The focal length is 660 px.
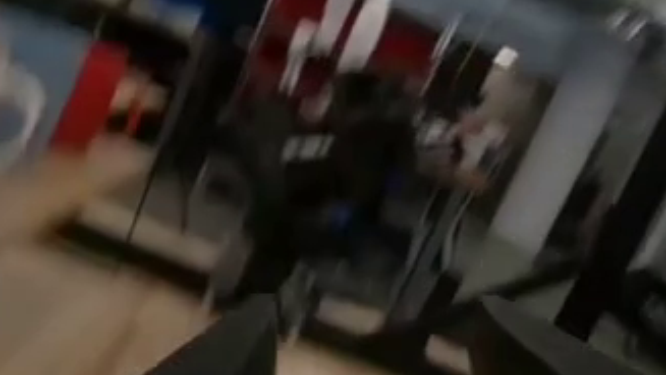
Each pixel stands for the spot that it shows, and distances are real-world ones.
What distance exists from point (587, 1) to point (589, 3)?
0.79 inches

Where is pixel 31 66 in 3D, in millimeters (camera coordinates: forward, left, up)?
(462, 212, 85)

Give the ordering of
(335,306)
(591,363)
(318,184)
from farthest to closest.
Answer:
(335,306) → (318,184) → (591,363)

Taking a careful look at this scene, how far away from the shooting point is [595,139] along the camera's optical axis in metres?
4.726

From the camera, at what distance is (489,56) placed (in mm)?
4683

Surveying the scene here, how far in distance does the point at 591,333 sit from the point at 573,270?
0.080 meters

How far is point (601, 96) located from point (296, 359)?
14.575 feet

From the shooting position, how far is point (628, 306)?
885 millimetres

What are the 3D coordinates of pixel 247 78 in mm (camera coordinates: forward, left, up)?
(4092, 528, 667)

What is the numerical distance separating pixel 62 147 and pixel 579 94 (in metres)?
4.587

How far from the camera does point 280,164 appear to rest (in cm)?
61.6

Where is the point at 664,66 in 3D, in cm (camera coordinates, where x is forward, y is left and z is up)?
(462.7, -230.3, 83.9)

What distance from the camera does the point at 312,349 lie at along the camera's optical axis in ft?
2.598

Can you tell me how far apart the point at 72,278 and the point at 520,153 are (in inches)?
172.51

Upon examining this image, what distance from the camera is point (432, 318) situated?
31.48 inches

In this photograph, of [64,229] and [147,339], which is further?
[64,229]

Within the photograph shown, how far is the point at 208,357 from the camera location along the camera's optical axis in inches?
3.13

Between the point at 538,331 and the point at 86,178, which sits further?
the point at 86,178

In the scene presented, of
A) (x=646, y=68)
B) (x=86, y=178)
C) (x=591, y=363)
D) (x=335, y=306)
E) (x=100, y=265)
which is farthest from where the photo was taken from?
(x=646, y=68)

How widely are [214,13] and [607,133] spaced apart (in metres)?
2.830

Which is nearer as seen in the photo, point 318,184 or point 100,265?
point 318,184

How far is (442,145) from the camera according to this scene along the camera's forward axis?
0.645 metres

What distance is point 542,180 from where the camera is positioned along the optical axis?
4773 millimetres
